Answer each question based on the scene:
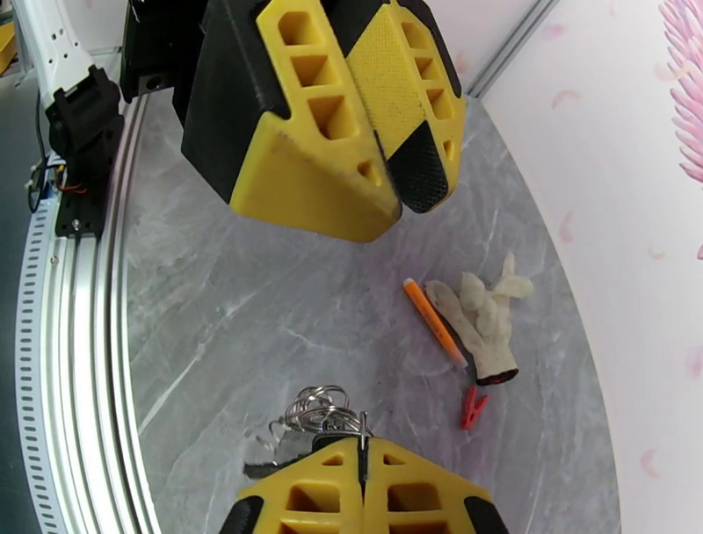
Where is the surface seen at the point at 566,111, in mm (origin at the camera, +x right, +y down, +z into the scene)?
(415, -317, 608)

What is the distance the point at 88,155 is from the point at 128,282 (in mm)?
151

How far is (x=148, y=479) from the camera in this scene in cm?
26.3

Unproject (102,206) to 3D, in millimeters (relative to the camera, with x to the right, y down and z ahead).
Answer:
(-303, -73, 347)

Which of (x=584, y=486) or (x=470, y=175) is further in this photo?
(x=470, y=175)

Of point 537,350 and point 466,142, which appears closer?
point 537,350

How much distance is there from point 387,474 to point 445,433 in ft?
1.234

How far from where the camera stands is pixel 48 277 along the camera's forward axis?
29.6 cm

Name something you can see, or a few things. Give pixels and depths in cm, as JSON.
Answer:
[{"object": "cream glove", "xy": [479, 321], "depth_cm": 46.0}, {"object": "orange pen", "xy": [432, 321], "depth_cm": 45.1}, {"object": "red clip", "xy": [474, 406], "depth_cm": 42.9}]

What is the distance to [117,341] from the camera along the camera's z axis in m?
0.310

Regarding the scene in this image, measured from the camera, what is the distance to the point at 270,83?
61 mm

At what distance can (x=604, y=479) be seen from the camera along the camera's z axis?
1.514 feet

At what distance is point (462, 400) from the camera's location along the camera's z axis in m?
0.431

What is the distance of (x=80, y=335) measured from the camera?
0.292 metres

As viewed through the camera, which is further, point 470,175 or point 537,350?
point 470,175

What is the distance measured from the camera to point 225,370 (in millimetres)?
346

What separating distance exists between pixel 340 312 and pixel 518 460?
0.320 m

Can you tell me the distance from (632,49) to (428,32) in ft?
2.237
